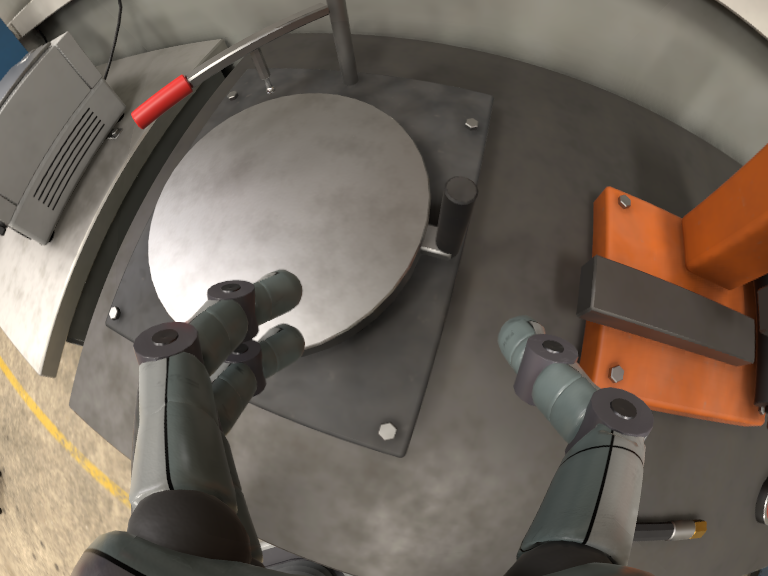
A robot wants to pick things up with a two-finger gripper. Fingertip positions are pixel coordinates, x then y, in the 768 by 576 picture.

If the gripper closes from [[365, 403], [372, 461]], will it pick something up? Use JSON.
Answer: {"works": false, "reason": "misses"}

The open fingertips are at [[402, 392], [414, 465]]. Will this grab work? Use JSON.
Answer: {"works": false, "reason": "misses"}

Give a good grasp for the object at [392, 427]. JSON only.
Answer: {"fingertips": [[384, 401], [391, 459]]}

